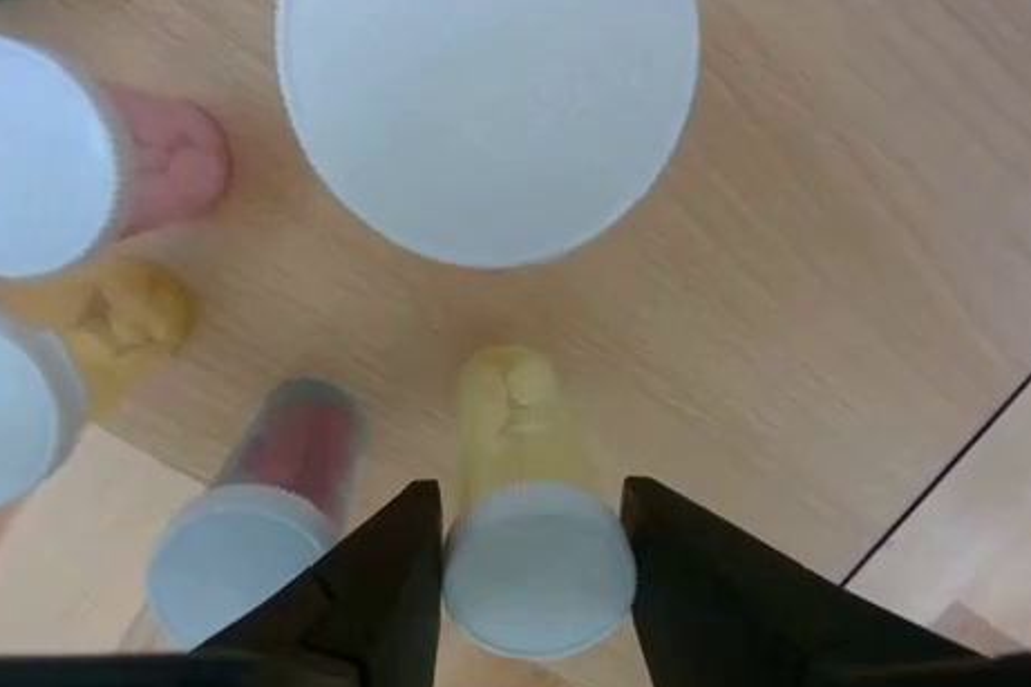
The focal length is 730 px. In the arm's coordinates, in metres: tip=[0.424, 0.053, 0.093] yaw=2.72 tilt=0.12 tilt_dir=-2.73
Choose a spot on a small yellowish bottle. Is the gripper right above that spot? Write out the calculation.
Small yellowish bottle: at (524, 426)
Spot straight below the gripper: (530, 513)
Error right in the picture ≈ 0.000 m
Error up in the picture ≈ 0.011 m
Picture right, in the arm's axes = (cos(yaw), sin(yaw)) = (cos(2.72), sin(2.72)) = (-0.912, 0.409)
Picture up, in the arm's axes = (-sin(yaw), cos(yaw)) = (-0.409, -0.912)
Move = error right * picture right + error up * picture up = 0.000 * (-0.912, 0.409) + 0.011 * (-0.409, -0.912) = (-0.004, -0.010) m
Goal = tip + move = (0.424, 0.053) + (-0.004, -0.010) = (0.420, 0.043) m
Length of the move = sqrt((-0.004)^2 + (-0.010)^2) = 0.011 m
Lined up (within 0.02 m)? 0.011 < 0.02, so yes
